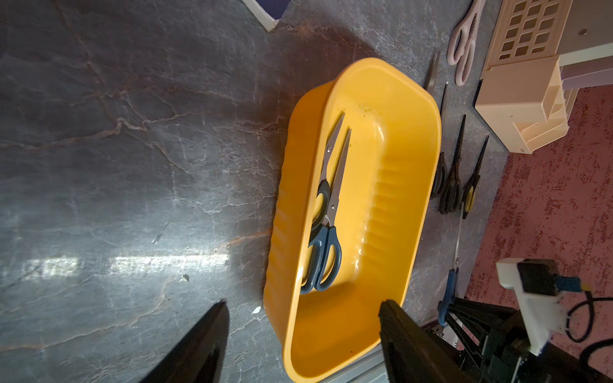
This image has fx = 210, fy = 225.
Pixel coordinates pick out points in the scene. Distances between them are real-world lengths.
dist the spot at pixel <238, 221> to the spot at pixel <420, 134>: 20.1 cm
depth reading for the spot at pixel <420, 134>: 22.8 cm
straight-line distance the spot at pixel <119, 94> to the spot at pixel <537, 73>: 53.8 cm
